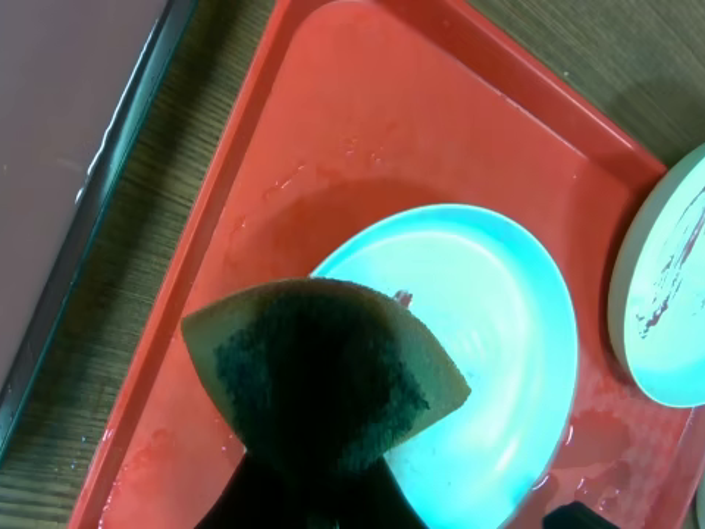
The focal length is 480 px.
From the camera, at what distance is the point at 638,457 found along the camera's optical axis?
0.35 meters

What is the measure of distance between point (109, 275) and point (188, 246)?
0.106 feet

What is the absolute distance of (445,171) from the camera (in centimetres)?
23.3

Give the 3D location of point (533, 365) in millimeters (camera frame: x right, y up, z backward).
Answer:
(99, -55, -270)

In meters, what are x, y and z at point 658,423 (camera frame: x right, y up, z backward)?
(0.218, -0.114, -0.355)

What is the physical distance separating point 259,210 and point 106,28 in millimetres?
84

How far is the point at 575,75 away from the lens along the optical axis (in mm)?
265

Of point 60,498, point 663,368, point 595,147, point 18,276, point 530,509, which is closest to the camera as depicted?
point 18,276

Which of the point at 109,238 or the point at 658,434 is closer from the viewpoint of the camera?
the point at 109,238

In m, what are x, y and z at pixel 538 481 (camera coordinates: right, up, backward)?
(0.115, -0.134, -0.303)

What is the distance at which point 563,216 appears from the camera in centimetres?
27.4

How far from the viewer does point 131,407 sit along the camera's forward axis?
0.18m

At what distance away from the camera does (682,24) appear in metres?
0.30

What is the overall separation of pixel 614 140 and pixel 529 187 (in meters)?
0.05

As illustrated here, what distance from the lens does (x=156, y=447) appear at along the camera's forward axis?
189 mm

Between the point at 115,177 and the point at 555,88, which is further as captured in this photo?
the point at 555,88

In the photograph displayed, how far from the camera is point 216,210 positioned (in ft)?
0.60

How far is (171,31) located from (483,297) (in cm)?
18.4

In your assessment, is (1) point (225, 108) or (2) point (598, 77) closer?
(1) point (225, 108)

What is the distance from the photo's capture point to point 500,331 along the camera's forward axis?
10.09 inches

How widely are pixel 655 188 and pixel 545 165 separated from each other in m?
0.07

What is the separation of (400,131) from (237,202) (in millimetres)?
81

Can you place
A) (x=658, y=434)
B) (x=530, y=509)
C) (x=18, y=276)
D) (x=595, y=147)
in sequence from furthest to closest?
1. (x=658, y=434)
2. (x=530, y=509)
3. (x=595, y=147)
4. (x=18, y=276)
